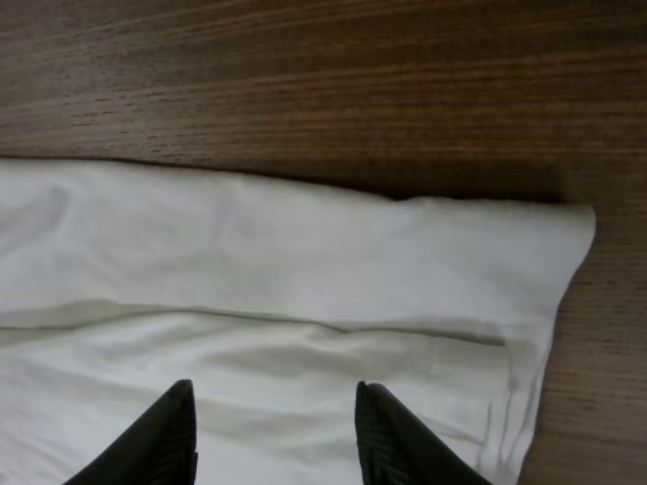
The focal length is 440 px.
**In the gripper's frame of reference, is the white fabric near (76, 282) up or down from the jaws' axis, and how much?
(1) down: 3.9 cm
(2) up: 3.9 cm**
(1)

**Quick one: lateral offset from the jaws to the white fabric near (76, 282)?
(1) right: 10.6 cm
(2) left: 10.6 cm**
(2)

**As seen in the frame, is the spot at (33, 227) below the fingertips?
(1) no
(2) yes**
(1)

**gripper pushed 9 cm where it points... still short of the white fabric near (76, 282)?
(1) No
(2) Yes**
(2)

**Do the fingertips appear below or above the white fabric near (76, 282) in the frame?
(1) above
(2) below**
(2)

